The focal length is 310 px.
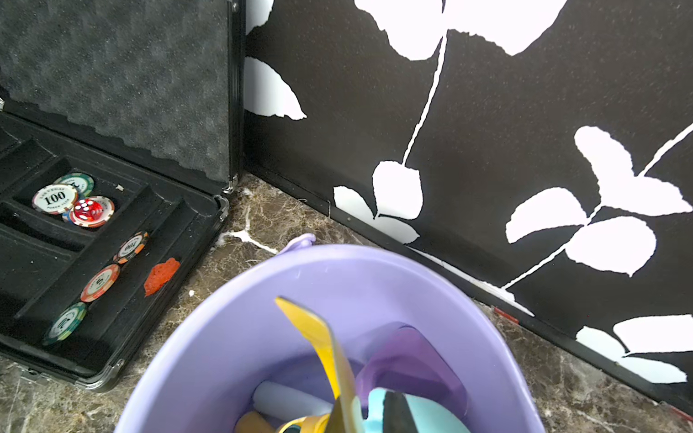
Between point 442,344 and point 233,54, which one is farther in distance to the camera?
point 233,54

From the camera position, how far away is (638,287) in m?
0.319

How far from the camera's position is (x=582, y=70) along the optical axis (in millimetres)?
229

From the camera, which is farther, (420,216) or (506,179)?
(420,216)

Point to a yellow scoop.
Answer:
[312, 331]

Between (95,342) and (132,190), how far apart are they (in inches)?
6.70

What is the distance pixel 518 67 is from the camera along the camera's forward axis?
24.9cm

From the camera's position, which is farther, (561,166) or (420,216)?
(420,216)

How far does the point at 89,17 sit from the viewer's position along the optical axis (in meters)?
0.312

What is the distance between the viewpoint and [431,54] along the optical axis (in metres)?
0.275

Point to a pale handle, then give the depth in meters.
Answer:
(286,401), 0.273 meters

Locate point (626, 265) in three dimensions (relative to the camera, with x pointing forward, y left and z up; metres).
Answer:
(0.310, -0.304, -0.049)

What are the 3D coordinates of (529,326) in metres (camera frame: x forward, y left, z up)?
(0.408, -0.258, -0.144)

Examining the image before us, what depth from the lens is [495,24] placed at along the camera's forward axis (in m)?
0.239

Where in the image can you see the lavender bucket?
(226, 336)

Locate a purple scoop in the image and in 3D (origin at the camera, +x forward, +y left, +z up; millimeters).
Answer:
[407, 361], at (227, -47, -103)

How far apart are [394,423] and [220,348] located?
0.454ft

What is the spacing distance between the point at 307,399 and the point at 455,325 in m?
0.155

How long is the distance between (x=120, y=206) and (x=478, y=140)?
0.406 metres

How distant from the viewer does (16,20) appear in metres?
0.337

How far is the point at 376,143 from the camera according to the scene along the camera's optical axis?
366 mm
